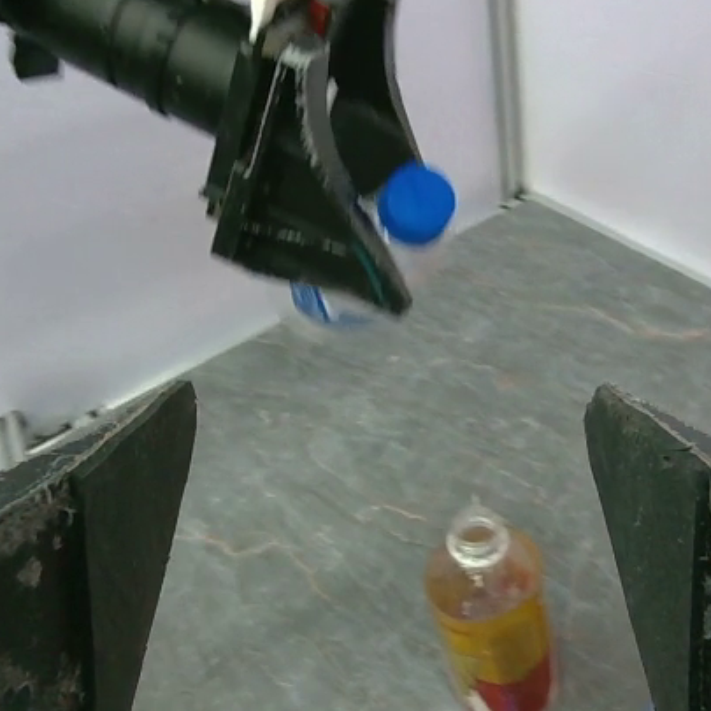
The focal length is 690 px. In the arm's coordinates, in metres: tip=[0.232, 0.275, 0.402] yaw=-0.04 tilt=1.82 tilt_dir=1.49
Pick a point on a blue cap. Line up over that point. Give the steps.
Blue cap: pixel (415, 199)
Spot straight below the gripper: below the image
Gap right in the image ≈ 0.005 m
Gap up in the image ≈ 0.138 m
Image right, in the arm's axes = (cos(yaw), sin(yaw)) = (cos(-0.04), sin(-0.04)) = (0.999, -0.040)
Image up, in the arm's axes = (-sin(yaw), cos(yaw)) = (0.040, 0.999)
Move = gap right × image right + gap up × image up = 0.005 × (0.999, -0.040) + 0.138 × (0.040, 0.999) = (0.011, 0.138) m
New position = tip + move = (0.232, 0.275) + (0.011, 0.138) = (0.243, 0.413) m
Distance to move = √(0.011² + 0.138²) = 0.138 m
Already lined up (within 0.02 m)? 0.138 ≥ 0.02, so no
